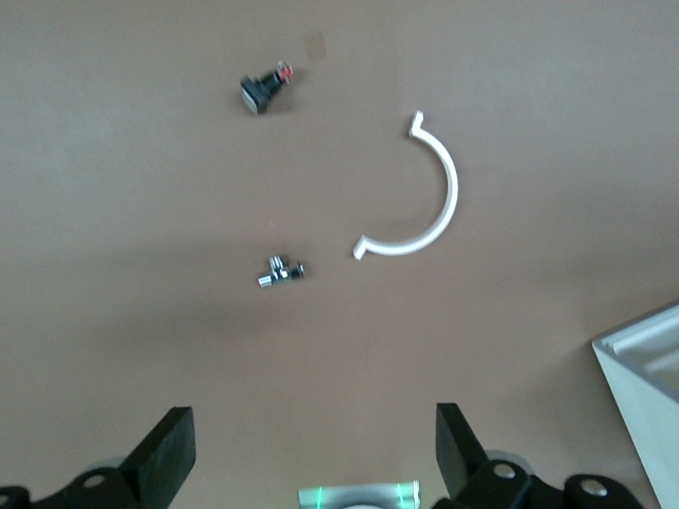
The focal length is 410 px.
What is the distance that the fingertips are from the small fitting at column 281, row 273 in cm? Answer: The small fitting at column 281, row 273 is 38.5cm away.
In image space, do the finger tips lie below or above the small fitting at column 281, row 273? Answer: The finger tips appear below the small fitting at column 281, row 273 in the 2D image.
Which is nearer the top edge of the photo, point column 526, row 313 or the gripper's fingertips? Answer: Point column 526, row 313 is closer to the top edge than the gripper's fingertips.
